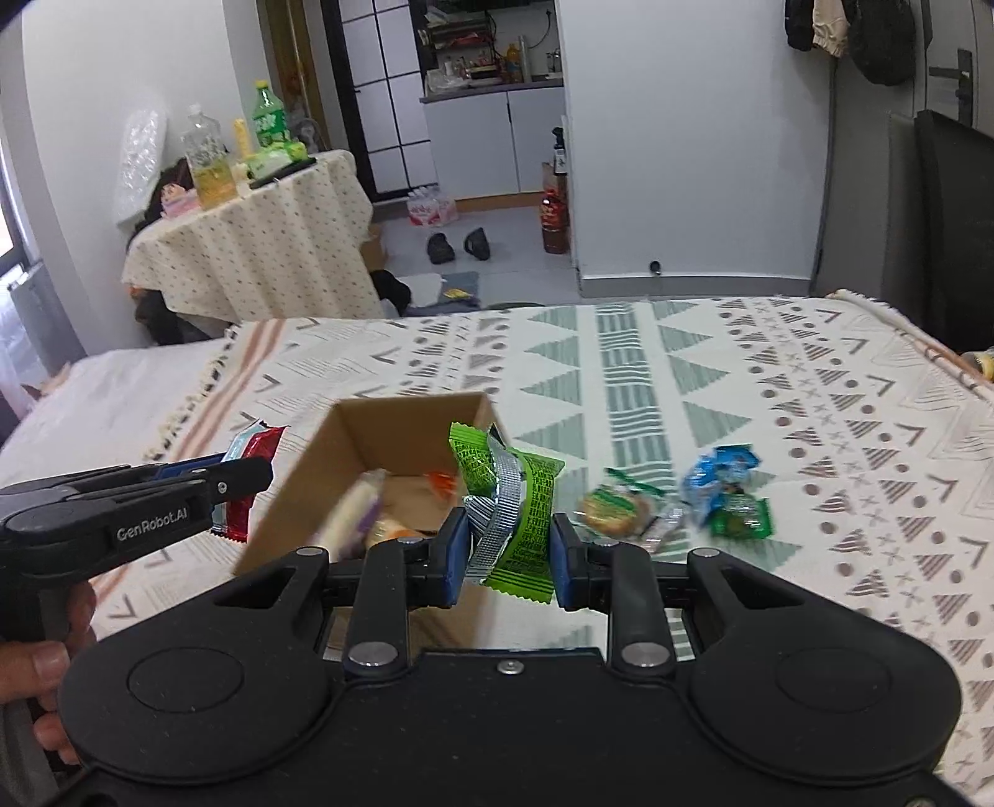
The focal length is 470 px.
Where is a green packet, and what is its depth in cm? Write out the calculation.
Pixel: (509, 483)
Edges: (495, 589), (507, 447)
Span in pixels = √((507 − 495)² + (589 − 447)²) = 143 px
Physical span ≈ 4.4 cm
Depth = focal length × physical span ÷ span in pixels = 470 × 4.4 ÷ 143 = 14.5 cm
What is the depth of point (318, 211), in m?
0.859
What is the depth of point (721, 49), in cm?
102.1
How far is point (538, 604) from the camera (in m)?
0.333
